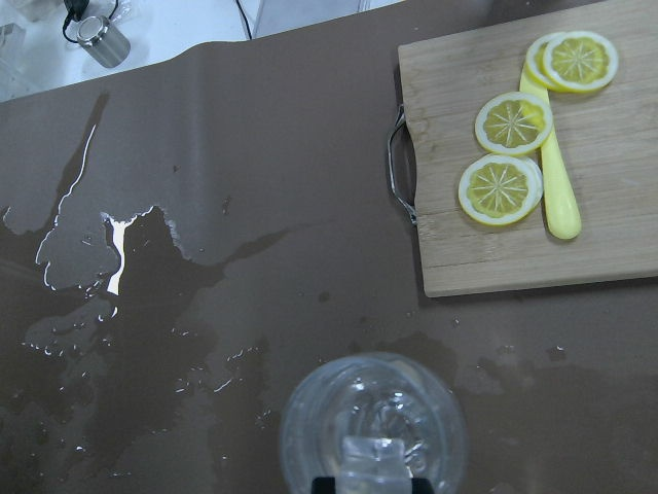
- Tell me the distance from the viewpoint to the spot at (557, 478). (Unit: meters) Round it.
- Close to 0.32 meters.
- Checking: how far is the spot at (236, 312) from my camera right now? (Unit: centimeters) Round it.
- Somewhere near 42 centimeters.
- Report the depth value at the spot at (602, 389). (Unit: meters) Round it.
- About 0.33 meters from the camera.
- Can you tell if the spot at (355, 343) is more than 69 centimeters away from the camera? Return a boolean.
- false
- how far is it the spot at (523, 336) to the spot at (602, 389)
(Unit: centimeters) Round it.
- Straight line: 6 centimeters.
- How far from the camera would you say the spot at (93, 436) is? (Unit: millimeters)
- It's 420 millimeters away.
